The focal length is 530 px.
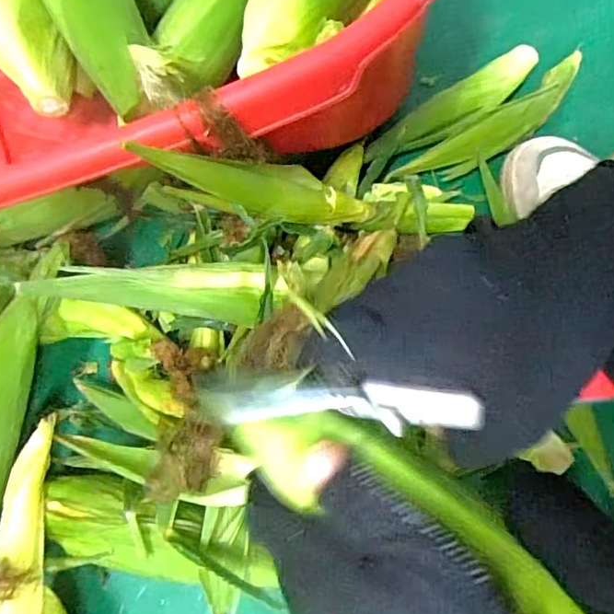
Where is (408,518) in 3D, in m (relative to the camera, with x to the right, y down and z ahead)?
(0.038, 0.080, 0.201)

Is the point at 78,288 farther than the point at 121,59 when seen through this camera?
Yes

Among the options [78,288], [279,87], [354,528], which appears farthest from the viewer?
[78,288]

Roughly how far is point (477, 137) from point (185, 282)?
0.321m

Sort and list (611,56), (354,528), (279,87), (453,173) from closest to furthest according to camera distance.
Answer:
(354,528) → (279,87) → (453,173) → (611,56)

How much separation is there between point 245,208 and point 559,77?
0.360 metres

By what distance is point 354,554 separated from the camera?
0.194 m

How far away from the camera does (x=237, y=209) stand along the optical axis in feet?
1.273

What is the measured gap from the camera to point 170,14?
382mm

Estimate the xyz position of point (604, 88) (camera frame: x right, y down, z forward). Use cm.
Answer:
(32.8, -24.1, 58.5)

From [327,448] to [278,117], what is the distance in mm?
230

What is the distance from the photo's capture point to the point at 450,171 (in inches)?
20.43

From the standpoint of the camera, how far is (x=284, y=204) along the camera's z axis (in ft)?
1.319

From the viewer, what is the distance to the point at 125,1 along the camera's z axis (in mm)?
364

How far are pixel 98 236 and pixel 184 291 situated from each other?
0.182 metres

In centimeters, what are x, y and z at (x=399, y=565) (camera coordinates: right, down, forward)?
(3.3, 9.1, 18.8)

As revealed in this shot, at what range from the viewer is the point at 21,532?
397mm

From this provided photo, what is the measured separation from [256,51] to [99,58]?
0.337 feet

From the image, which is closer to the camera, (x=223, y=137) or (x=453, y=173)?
(x=223, y=137)

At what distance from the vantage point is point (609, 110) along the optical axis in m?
0.580

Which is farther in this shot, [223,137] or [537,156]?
[537,156]

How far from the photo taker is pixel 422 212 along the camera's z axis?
493 mm

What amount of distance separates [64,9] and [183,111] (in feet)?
0.363
